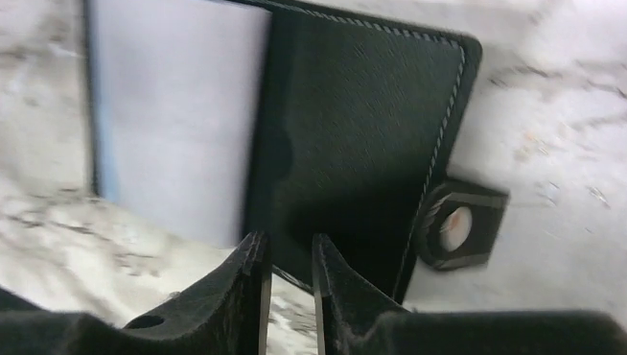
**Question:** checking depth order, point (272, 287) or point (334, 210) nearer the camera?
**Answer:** point (334, 210)

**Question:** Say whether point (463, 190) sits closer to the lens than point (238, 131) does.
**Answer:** Yes.

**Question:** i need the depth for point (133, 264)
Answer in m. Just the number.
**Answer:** 0.221

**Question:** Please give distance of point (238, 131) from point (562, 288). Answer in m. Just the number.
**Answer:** 0.124

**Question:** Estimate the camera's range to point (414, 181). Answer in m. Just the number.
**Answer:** 0.134

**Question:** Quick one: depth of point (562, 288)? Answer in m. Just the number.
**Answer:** 0.137

